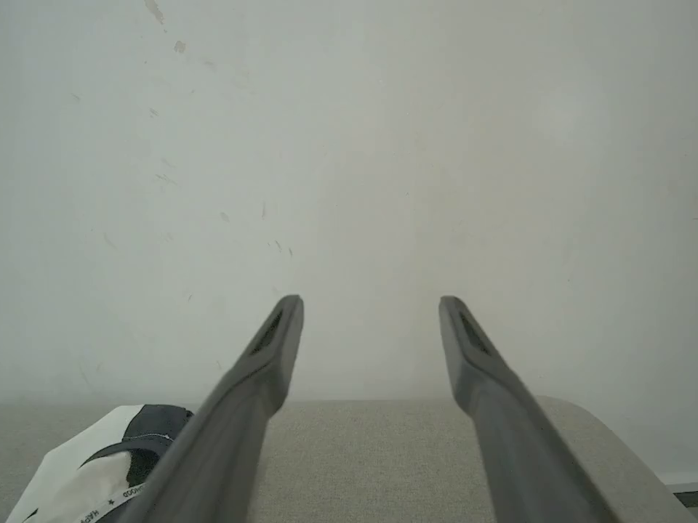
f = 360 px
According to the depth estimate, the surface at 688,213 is 0.485 m from the camera.
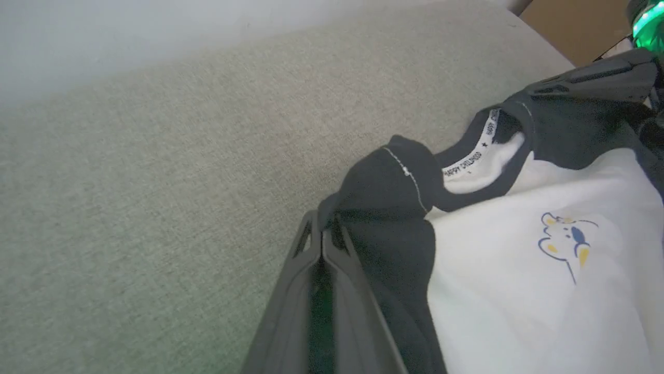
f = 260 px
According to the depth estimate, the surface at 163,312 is 0.122 m from the camera.
